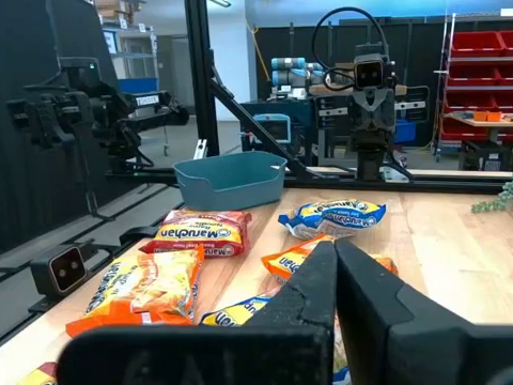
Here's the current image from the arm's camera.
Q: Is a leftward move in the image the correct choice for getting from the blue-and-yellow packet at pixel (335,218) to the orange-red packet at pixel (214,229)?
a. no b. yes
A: b
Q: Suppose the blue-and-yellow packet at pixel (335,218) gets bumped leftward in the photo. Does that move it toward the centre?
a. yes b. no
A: a
